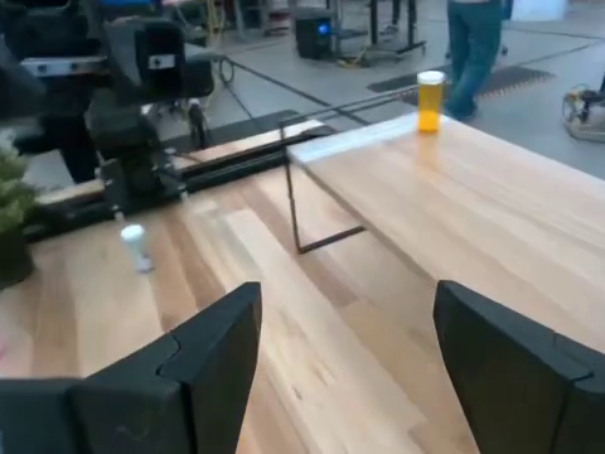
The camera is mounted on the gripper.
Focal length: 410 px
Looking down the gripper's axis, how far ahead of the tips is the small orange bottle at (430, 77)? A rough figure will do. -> 36 centimetres
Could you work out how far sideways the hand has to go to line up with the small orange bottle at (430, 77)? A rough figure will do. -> Right: 11 centimetres
